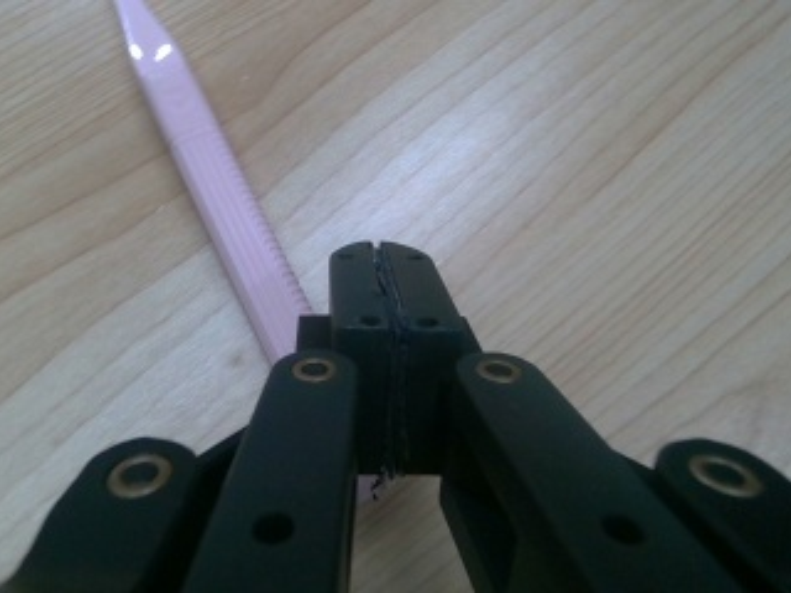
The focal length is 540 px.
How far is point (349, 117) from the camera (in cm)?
13.1
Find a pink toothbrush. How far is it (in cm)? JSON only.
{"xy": [265, 285], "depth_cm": 10.5}
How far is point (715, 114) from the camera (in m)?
0.136
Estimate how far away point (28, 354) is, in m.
0.111
